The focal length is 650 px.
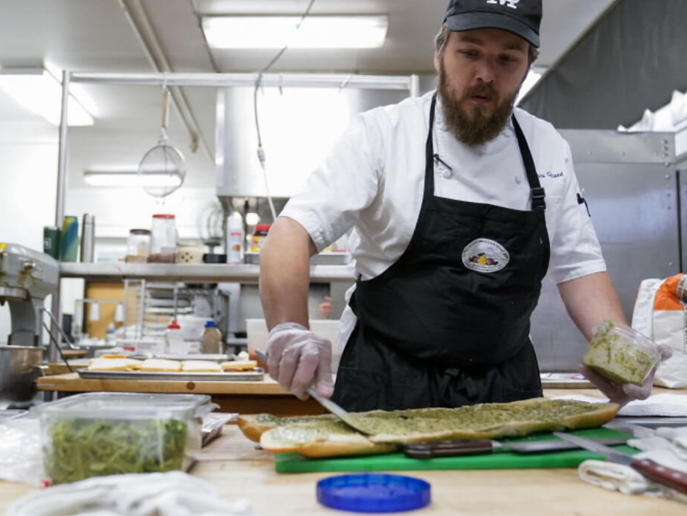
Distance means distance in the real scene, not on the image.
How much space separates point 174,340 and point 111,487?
288 cm

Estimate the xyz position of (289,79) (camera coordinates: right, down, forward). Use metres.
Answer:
(-0.29, -0.95, 3.43)

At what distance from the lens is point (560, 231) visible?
1854mm

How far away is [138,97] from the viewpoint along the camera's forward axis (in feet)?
21.1

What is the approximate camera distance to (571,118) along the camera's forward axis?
197 inches

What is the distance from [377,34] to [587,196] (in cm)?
254

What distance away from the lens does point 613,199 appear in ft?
10.9

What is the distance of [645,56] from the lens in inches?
160

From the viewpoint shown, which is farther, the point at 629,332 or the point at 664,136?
the point at 664,136

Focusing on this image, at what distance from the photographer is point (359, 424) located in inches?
43.6

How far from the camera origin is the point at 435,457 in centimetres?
102

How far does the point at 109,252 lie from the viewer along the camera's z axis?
1127cm

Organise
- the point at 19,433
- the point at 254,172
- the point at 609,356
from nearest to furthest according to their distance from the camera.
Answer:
the point at 19,433, the point at 609,356, the point at 254,172

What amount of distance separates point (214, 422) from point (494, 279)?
0.74m

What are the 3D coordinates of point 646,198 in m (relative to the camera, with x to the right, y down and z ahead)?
(1.52, -0.30, 3.36)

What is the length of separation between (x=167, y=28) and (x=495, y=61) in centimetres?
418

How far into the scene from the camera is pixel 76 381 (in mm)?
2339

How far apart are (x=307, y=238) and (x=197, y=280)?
5.49 feet

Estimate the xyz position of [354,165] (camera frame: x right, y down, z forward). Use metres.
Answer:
(0.03, -0.23, 1.59)

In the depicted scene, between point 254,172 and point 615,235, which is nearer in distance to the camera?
point 615,235

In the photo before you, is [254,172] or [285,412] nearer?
[285,412]

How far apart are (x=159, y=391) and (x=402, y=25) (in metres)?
3.88

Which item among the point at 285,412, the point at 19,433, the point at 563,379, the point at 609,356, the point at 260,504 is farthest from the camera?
the point at 563,379
